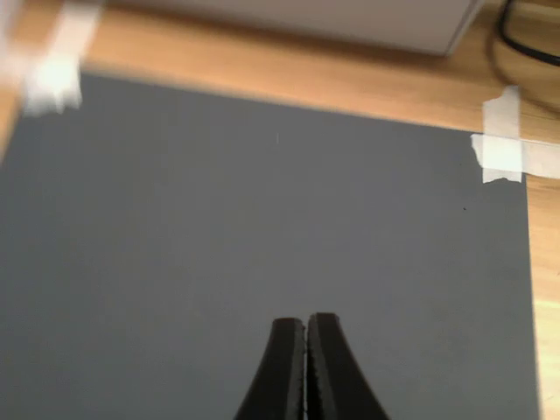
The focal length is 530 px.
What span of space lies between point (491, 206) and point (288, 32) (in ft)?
0.718

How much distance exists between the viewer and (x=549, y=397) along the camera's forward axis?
344 mm

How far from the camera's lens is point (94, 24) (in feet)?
1.474

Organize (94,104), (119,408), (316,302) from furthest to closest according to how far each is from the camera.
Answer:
(94,104) → (316,302) → (119,408)

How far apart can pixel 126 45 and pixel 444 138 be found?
268 millimetres

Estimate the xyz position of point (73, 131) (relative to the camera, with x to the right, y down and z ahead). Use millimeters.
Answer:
(-157, -59, 408)

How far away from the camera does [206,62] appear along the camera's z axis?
1.440ft

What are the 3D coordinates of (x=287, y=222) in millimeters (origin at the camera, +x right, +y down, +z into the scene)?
(5, 10, 386)

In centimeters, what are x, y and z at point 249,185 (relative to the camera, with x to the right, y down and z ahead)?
(-2.3, -1.8, 39.7)

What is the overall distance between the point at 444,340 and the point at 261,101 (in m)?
0.226

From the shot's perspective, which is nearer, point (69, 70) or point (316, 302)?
point (316, 302)

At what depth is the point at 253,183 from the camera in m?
0.398

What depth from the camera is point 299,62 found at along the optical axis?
444mm

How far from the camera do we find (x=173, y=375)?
1.120 feet

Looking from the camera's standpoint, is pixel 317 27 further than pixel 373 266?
Yes

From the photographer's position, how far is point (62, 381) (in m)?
0.338

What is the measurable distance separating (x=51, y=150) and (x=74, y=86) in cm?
5.9

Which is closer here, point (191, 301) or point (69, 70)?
point (191, 301)

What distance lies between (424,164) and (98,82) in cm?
26.5

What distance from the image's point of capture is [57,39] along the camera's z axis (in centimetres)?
44.1

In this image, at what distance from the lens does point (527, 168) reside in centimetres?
41.4

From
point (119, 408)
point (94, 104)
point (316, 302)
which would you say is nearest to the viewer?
point (119, 408)

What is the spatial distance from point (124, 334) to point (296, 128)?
198mm
